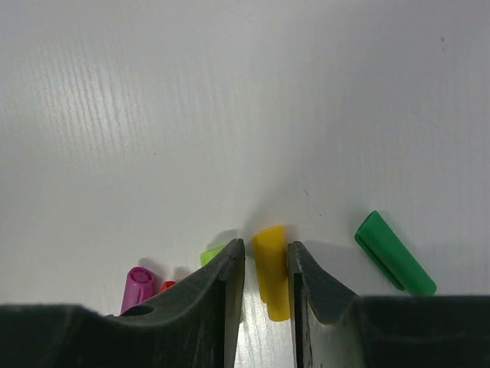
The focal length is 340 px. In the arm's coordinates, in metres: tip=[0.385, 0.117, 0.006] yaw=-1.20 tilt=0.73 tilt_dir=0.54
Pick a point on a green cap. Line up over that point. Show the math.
Green cap: at (375, 238)
Where the gripper would land: (272, 244)
Gap right in the picture ≈ 0.043 m
Gap up in the picture ≈ 0.006 m
Picture right, in the arm's axes = (cos(yaw), sin(yaw)) = (cos(-1.20), sin(-1.20)) = (0.362, -0.932)
Picture up, in the arm's axes = (-sin(yaw), cos(yaw)) = (0.932, 0.362)
Move = gap right · picture right + gap up · picture up = 0.043 · (0.362, -0.932) + 0.006 · (0.932, 0.362) = (0.021, -0.038) m
Target = tip + move = (0.385, 0.117) + (0.021, -0.038) = (0.406, 0.079) m
Distance to move = √(0.021² + (-0.038)²) = 0.043 m
Lined up before the move (within 0.02 m)? 0.043 ≥ 0.02, so no
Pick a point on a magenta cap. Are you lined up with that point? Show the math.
Magenta cap: at (140, 278)
Where the gripper would land: (272, 244)
Gap right in the picture ≈ -0.061 m
Gap up in the picture ≈ -0.018 m
Picture right, in the arm's axes = (cos(yaw), sin(yaw)) = (cos(-1.20), sin(-1.20)) = (0.362, -0.932)
Picture up, in the arm's axes = (-sin(yaw), cos(yaw)) = (0.932, 0.362)
Move = gap right · picture right + gap up · picture up = -0.061 · (0.362, -0.932) + (-0.018) · (0.932, 0.362) = (-0.039, 0.050) m
Target = tip + move = (0.385, 0.117) + (-0.039, 0.050) = (0.346, 0.167) m
Distance to move = √((-0.039)² + 0.050²) = 0.063 m
Lined up (within 0.02 m)? 0.063 ≥ 0.02, so no
